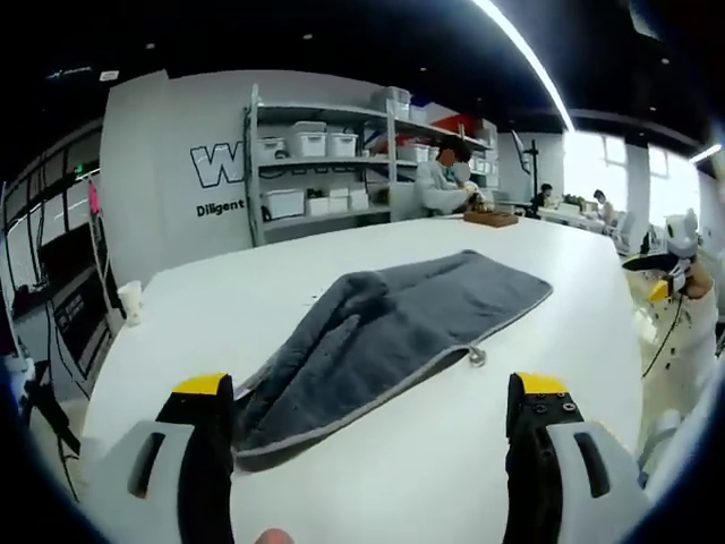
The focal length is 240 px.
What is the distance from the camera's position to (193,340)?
324 mm

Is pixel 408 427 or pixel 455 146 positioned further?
pixel 455 146

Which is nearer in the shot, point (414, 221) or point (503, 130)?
point (414, 221)

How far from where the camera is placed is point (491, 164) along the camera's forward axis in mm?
3863

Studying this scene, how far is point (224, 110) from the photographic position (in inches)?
70.47

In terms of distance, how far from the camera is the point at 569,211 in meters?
2.377

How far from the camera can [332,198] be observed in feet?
8.228

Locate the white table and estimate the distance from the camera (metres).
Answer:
(453,452), 0.161 metres

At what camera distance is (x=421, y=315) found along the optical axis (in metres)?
0.378

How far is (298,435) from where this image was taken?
175mm

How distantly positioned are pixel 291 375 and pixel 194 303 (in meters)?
0.401

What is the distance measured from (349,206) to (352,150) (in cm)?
67.7

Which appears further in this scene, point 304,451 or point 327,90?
point 327,90

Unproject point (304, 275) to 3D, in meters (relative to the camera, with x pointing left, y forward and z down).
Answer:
(0.160, 0.598, 0.010)

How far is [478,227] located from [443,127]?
3694 mm

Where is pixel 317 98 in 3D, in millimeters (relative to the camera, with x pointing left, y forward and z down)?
(606, 2347, -2142)

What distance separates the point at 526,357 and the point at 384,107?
10.045ft

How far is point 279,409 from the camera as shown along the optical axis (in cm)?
19.3

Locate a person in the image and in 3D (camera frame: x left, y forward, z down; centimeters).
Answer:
(444, 181), at (-54.4, 154.0, -63.2)
